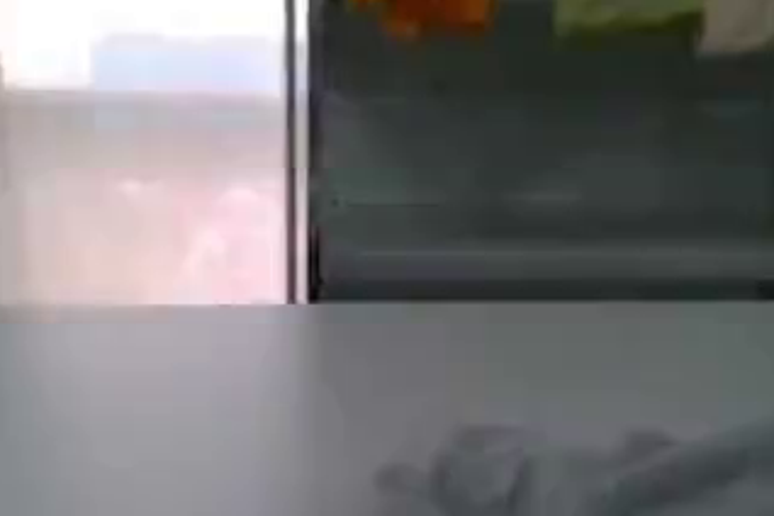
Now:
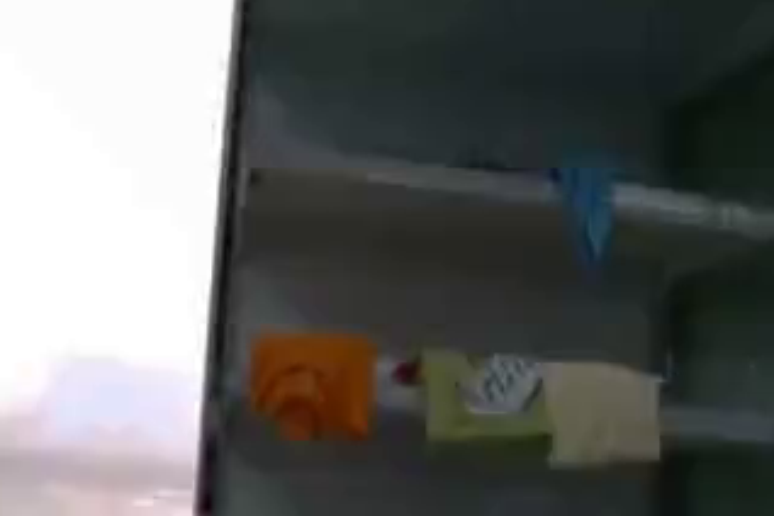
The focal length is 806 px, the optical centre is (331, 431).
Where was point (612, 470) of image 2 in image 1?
[754, 76]
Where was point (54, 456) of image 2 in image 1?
[129, 98]
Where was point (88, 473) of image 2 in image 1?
[168, 115]
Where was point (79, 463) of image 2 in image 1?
[156, 105]
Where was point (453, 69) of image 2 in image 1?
out of view
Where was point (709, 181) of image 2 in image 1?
out of view
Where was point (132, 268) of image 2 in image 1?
out of view
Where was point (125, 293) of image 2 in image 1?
out of view
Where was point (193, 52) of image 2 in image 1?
out of view
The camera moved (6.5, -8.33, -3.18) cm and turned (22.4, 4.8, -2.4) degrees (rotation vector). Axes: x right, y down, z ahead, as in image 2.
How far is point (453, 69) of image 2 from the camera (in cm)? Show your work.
In image 1: out of view, so can't triangulate
Depth ≈ 164.1 cm
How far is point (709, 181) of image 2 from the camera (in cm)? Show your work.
In image 1: out of view, so can't triangulate
Depth ≈ 155.6 cm
